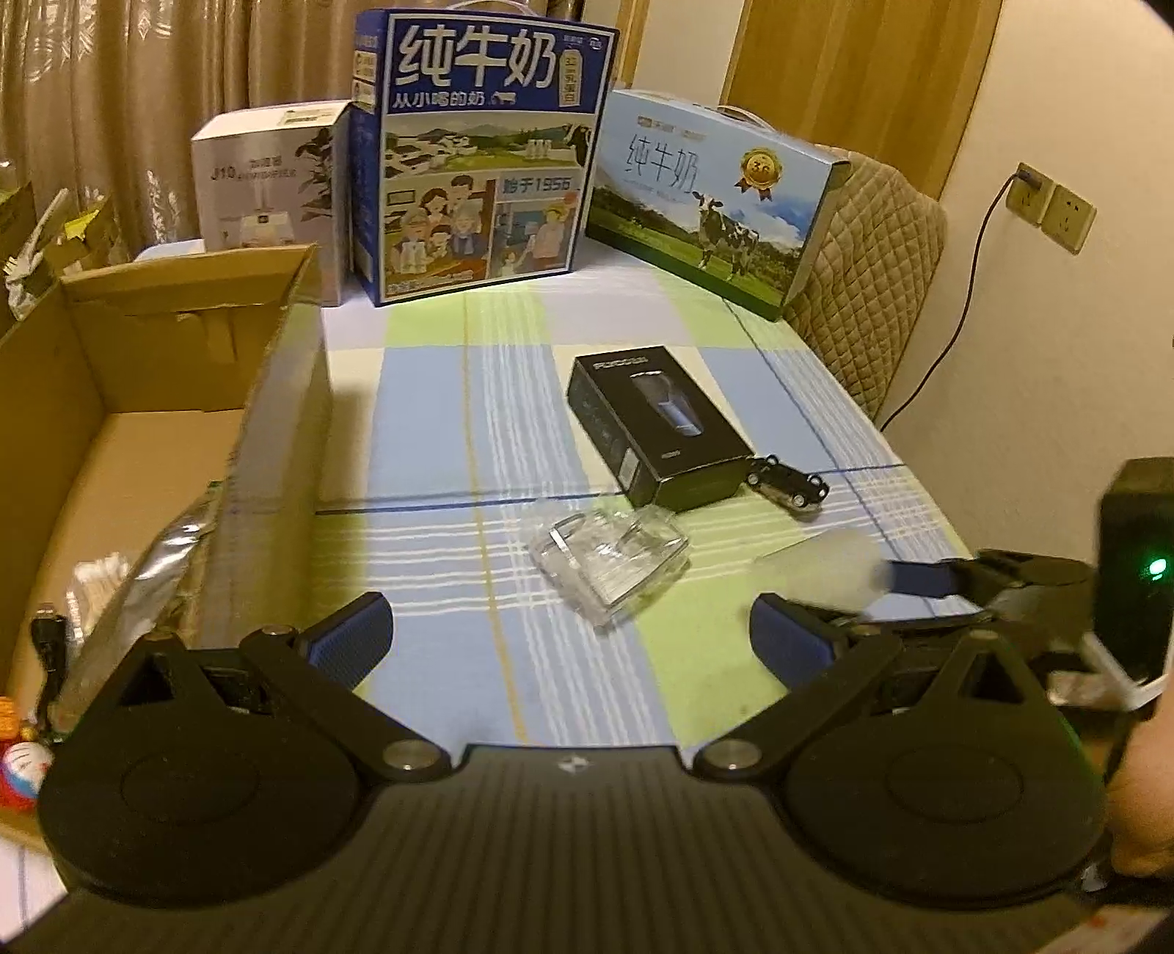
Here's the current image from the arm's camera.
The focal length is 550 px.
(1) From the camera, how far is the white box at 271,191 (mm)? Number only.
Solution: 372
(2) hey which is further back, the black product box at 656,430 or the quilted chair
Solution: quilted chair
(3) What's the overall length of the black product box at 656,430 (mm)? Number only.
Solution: 131
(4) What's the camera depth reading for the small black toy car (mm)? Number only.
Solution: 373
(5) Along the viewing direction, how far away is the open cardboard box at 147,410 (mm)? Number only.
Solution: 332
